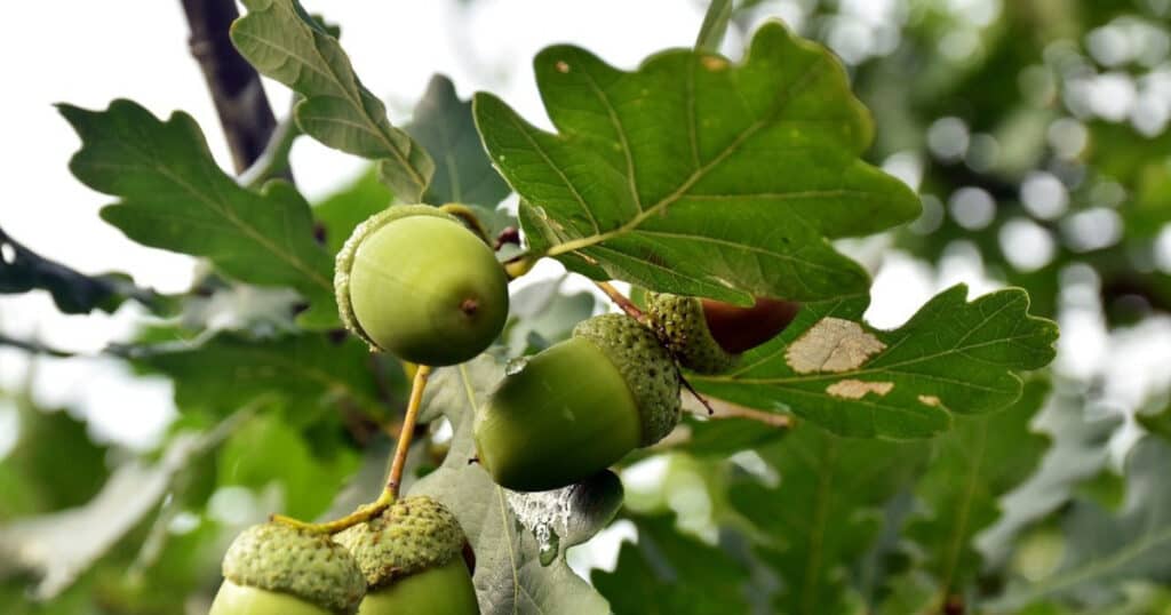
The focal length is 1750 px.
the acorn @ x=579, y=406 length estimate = 2.6 cm
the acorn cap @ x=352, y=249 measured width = 1.5 cm
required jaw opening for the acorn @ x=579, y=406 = 1.6 cm
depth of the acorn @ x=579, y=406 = 20.8 cm
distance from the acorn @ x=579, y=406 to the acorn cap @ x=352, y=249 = 3.3 cm
